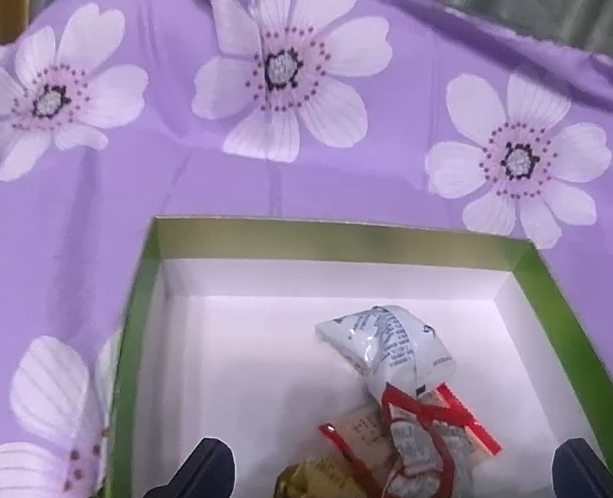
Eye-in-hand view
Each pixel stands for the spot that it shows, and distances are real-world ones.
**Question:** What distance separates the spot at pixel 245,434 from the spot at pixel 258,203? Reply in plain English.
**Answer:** Between the spot at pixel 245,434 and the spot at pixel 258,203, the distance is 21.8 cm.

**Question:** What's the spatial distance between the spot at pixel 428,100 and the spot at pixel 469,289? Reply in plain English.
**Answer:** The actual distance between the spot at pixel 428,100 and the spot at pixel 469,289 is close to 24.7 cm.

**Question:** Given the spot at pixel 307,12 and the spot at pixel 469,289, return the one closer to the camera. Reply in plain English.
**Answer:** In the comparison between the spot at pixel 307,12 and the spot at pixel 469,289, the closer to the camera is the spot at pixel 469,289.

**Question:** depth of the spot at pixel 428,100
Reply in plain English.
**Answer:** Relative to the camera, the spot at pixel 428,100 sits at a depth of 46.0 cm.

